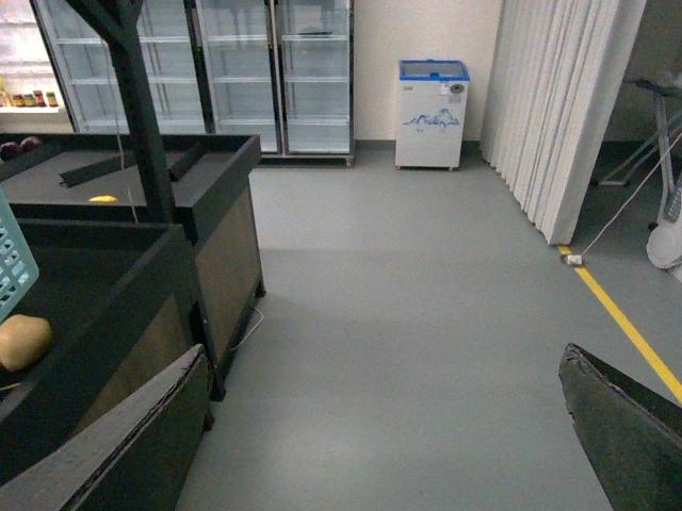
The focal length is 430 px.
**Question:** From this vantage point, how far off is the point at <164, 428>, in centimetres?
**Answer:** 8 cm.

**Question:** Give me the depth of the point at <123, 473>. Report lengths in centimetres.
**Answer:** 7 cm.

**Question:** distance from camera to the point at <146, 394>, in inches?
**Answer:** 3 in.

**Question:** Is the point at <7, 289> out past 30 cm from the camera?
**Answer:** Yes.

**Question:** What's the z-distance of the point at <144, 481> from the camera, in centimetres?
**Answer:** 7 cm.

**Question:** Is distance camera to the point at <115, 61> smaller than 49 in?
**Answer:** Yes.

